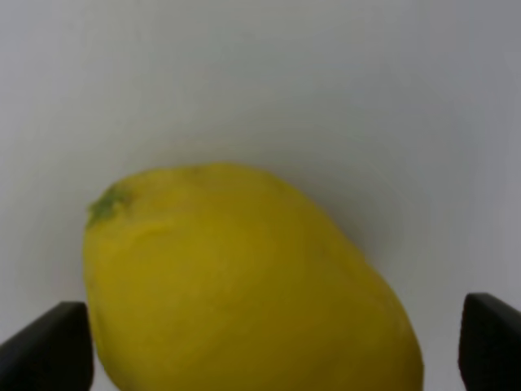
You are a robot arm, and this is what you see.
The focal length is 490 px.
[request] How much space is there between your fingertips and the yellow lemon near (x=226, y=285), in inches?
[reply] 1.3 inches
